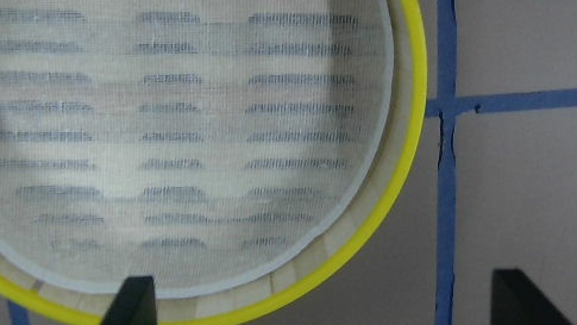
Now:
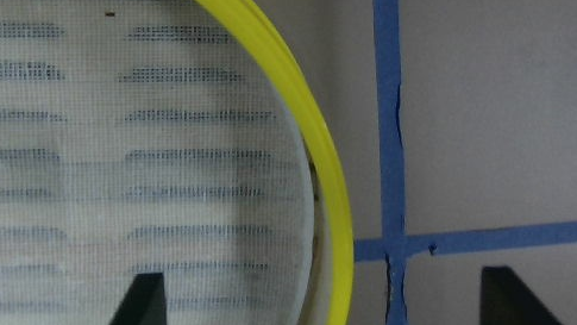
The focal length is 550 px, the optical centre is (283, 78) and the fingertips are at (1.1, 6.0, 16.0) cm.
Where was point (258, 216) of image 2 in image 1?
[348, 67]
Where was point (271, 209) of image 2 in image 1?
[358, 61]
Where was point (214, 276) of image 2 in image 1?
[313, 115]
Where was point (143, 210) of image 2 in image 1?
[261, 61]
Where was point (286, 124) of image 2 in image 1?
out of view
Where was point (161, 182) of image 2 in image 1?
[275, 39]
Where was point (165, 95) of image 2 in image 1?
out of view
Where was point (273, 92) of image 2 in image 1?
out of view
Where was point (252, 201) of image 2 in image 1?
[343, 55]
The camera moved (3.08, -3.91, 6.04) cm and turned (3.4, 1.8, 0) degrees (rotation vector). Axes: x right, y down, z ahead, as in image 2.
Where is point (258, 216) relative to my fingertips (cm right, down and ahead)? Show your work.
Same point in image 1: (348, 67)
Lens distortion: small
Corrected for the turn = (348, 67) rotated by (-3.4, -1.8, 0) degrees = (331, 100)
Parallax in y = 100 - 216 = -116 px
Pixels from centre = 100 - 78 = 22 px
Depth = (focal length * move down - pixels from centre * move ahead) / parallax = (550 * (-3.91) - 22 * 6.04) / (-116) = (-2150.5 - 132.88) / (-116) = -2283.38 / (-116) = 19.7 cm
Right of the camera = (x - centre x) * depth / focal length = (258 - 283) * 19.7 / 550 = -0.9 cm
Down from the camera = (y - centre y) * depth / focal length = (216 - 78) * 19.7 / 550 = 4.9 cm
Offset = (right, down, depth) - fingertips = (-0.9, 4.9, 19.7) - (1.1, 6.0, 16.0) = (-2.0, -1.1, 3.7) cm
Between the fingers? no
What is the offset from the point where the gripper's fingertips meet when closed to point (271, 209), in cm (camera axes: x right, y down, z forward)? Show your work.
Same point in image 1: (358, 61)
Lens distortion: small
Corrected for the turn = (358, 61) rotated by (-3.4, -1.8, 0) degrees = (340, 94)
Parallax in y = 94 - 209 = -115 px
Pixels from centre = 94 - 78 = 16 px
Depth = (focal length * move down - pixels from centre * move ahead) / parallax = (550 * (-3.91) - 16 * 6.04) / (-115) = (-2150.5 - 96.64) / (-115) = -2247.14 / (-115) = 19.5 cm
Right of the camera = (x - centre x) * depth / focal length = (271 - 283) * 19.5 / 550 = -0.4 cm
Down from the camera = (y - centre y) * depth / focal length = (209 - 78) * 19.5 / 550 = 4.6 cm
Offset = (right, down, depth) - fingertips = (-0.4, 4.6, 19.5) - (1.1, 6.0, 16.0) = (-1.5, -1.4, 3.5) cm
Between the fingers? no
